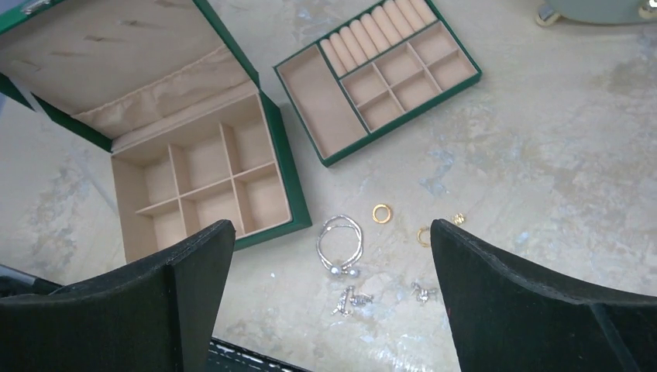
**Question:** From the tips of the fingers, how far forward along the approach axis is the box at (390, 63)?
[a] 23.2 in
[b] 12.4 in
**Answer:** [b] 12.4 in

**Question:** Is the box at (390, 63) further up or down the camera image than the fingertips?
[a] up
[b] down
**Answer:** [a] up

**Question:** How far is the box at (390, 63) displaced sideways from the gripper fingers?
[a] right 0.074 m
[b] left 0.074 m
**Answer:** [a] right 0.074 m

